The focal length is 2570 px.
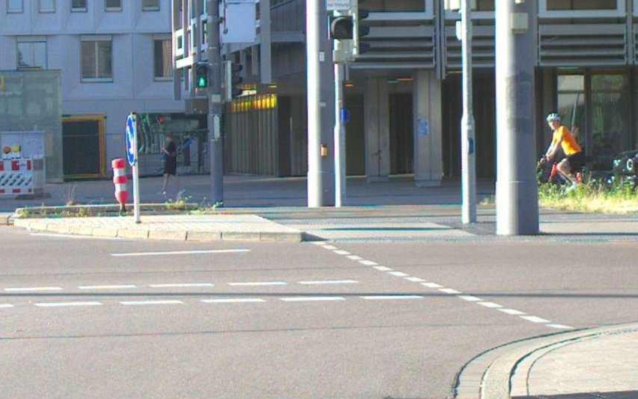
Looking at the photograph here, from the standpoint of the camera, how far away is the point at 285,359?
16176 mm

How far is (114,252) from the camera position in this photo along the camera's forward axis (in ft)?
88.4

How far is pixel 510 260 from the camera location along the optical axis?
25.6 m

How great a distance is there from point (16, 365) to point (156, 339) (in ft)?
7.24

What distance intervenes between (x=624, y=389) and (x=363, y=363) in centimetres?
213

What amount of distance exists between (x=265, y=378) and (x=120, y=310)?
545 centimetres

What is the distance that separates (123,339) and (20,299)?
3.54 m

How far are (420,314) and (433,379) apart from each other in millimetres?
4765

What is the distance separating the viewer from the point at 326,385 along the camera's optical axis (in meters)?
14.7

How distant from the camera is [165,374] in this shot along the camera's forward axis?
595 inches

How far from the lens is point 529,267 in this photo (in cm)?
2483

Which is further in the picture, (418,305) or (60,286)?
(60,286)

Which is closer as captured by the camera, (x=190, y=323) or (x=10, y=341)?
(x=10, y=341)

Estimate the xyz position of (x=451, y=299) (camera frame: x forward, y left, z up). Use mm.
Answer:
(21306, -1092, -822)

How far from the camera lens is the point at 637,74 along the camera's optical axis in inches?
2805

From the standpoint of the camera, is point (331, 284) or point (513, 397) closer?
point (513, 397)

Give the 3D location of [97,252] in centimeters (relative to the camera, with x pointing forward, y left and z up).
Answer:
(2700, 233, -56)

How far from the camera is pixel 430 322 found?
1923cm

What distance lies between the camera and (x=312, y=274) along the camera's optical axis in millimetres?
24383

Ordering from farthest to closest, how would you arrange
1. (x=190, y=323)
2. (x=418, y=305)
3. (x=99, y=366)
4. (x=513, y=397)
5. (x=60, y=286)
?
(x=60, y=286) → (x=418, y=305) → (x=190, y=323) → (x=99, y=366) → (x=513, y=397)

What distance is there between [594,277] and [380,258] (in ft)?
10.1

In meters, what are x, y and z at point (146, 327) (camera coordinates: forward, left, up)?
(18.75, 1.26, -0.93)

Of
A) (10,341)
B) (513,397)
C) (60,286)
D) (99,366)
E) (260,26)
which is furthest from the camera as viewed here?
(260,26)
